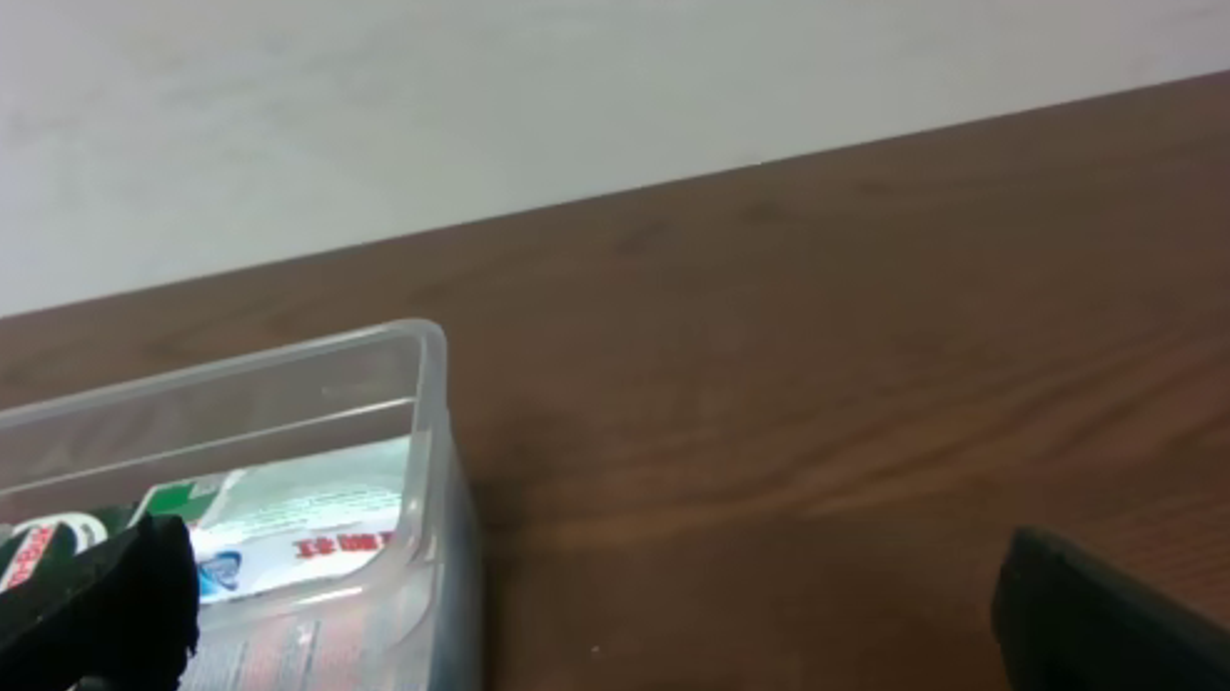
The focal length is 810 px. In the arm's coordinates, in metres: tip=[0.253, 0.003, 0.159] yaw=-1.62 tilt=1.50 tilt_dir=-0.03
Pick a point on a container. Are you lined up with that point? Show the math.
Container: pixel (338, 659)
Where the gripper would land if lowered straight down: below the picture
Error right in the picture: about -0.109 m
Error up in the picture: about 0.092 m
Picture right, in the arm's axes = (cos(yaw), sin(yaw)) = (cos(-1.62), sin(-1.62)) = (-0.049, -0.999)
Picture up, in the arm's axes = (-sin(yaw), cos(yaw)) = (0.999, -0.049)
Move = error right * picture right + error up * picture up = -0.109 * (-0.049, -0.999) + 0.092 * (0.999, -0.049) = (0.097, 0.104) m
Target = tip + move = (0.253, 0.003) + (0.097, 0.104) = (0.350, 0.107) m
Distance to move = sqrt(0.097^2 + 0.104^2) = 0.142 m
Lined up (within 0.02 m)? 0.142 >= 0.02, so no
